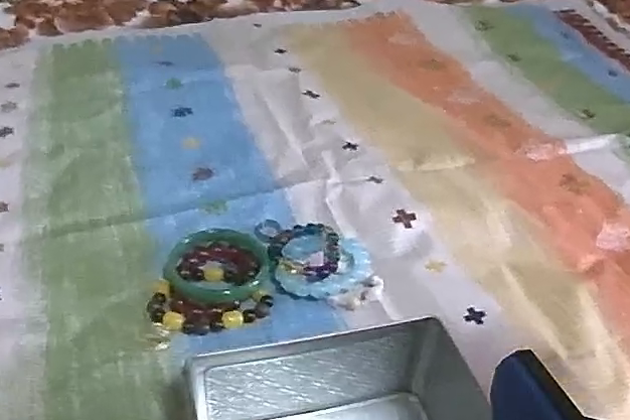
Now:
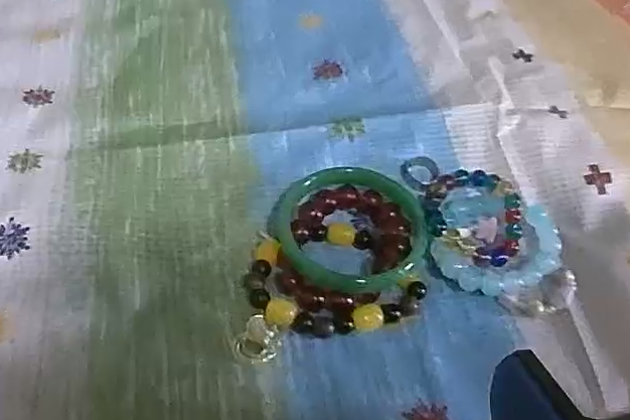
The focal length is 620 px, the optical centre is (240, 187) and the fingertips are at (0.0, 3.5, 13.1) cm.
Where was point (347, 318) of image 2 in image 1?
[218, 321]
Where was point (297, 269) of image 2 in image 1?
[183, 295]
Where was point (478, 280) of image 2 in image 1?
[308, 289]
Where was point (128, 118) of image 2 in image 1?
[62, 216]
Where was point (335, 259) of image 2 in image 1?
[209, 288]
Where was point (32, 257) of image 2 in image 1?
[2, 305]
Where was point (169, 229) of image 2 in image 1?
[95, 281]
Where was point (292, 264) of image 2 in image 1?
[179, 293]
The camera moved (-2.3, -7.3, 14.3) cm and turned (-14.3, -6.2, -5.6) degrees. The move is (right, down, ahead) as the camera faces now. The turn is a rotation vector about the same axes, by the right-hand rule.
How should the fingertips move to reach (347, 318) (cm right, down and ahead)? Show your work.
In image 1: (218, 321)
Lens distortion: small
Without the rotation = (218, 321) rotated by (14.3, 6.2, 5.6) degrees = (280, 165)
Disparity in y = 165 − 318 = -153 px
Pixels from centre = 165 − 187 = -22 px
Depth = (focal length × move down − pixels from centre × move ahead) ÷ disparity = (620 × (-7.3) − (-22) × 14.3) ÷ (-153) = (-4526 − (-314.6)) ÷ (-153) = -4211.4 ÷ (-153) = 27.5 cm
Right of the camera ≈ 4.9 cm
Down from the camera ≈ 6.0 cm
From the fingertips = (right, down, depth) − fingertips = (4.9, 6.0, 27.5) − (0.0, 3.5, 13.1) = (4.9, 2.5, 14.4) cm
Is that point where the fingertips would close? no
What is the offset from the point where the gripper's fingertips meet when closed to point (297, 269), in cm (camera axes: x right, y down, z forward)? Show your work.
In image 1: (183, 295)
Lens distortion: small
Without the rotation = (183, 295) rotated by (14.3, 6.2, 5.6) degrees = (248, 136)
Disparity in y = 136 − 269 = -133 px
Pixels from centre = 136 − 187 = -51 px
Depth = (focal length × move down − pixels from centre × move ahead) ÷ disparity = (620 × (-7.3) − (-51) × 14.3) ÷ (-133) = (-4526 − (-729.3)) ÷ (-133) = -3796.7 ÷ (-133) = 28.5 cm
Right of the camera = (x − centre x) × depth ÷ focal length = (297 − 240) × 28.5 ÷ 620 = 2.6 cm
Down from the camera = (y − centre y) × depth ÷ focal length = (269 − 187) × 28.5 ÷ 620 = 3.8 cm
From the fingertips = (right, down, depth) − fingertips = (2.6, 3.8, 28.5) − (0.0, 3.5, 13.1) = (2.6, 0.3, 15.4) cm
Is that point where the fingertips would close? no
